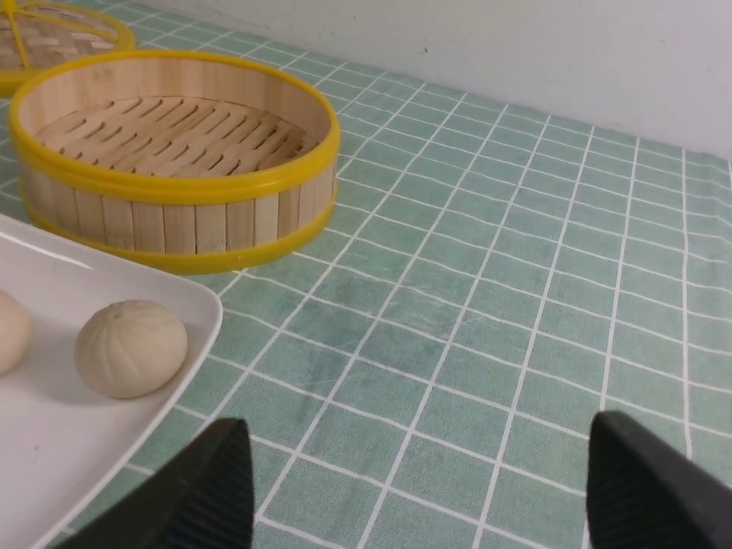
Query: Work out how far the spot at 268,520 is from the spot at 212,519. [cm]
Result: 23 cm
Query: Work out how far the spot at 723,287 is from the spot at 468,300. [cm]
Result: 21 cm
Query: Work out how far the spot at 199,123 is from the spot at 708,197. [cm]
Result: 46 cm
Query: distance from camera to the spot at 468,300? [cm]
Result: 47 cm
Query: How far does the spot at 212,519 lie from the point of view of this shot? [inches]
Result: 4 in
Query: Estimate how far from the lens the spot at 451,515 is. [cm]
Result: 32 cm
